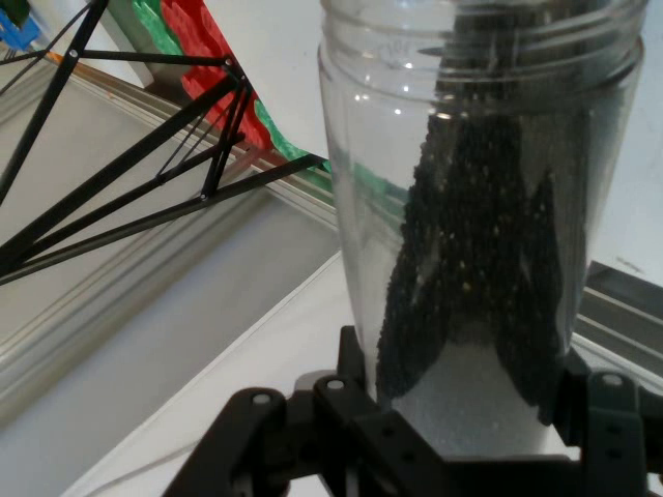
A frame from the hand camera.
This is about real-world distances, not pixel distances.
Now find how far pixel [111, 424] is from pixel [39, 403]. No need to be exact. Reply in plain English. About 18 cm, straight-line.
In this picture, how far from the camera is pixel [281, 357]? No need to be exact. Reply in plain English. Pixel [281, 357] sits about 83 cm away.
How far from the camera would you say pixel [39, 403] is? No need to be exact. Reply in plain English. I'd say 100 cm.
Please identify which of pixel [111, 424] and pixel [212, 261] is nearest the camera. Reply in plain English. Pixel [111, 424] is the nearer one.
Find the distance between pixel [110, 252] and the camera. No need to be exact. Reply in plain English. Roughly 113 cm.
what is distance of pixel [242, 157] to the camera
No need to be exact. Reply in plain English. Close to 112 cm.
What's the as-the-crow-flies distance from pixel [242, 157] to pixel [110, 252]? No need to be exact. Reply in plain English. I'd say 29 cm.
More than 200 cm between the camera and pixel [133, 30]? (Y/N) N
